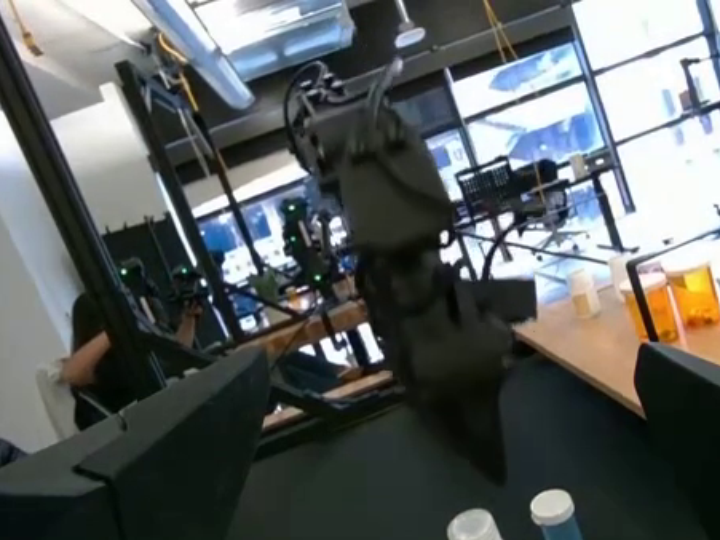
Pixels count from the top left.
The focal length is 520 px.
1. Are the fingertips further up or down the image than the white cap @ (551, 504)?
Up
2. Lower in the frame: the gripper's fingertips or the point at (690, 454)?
The point at (690, 454)
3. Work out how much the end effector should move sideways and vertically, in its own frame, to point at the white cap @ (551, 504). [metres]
Right 0.075 m and down 0.188 m
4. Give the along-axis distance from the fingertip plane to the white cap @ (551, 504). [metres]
Approximately 0.163 m
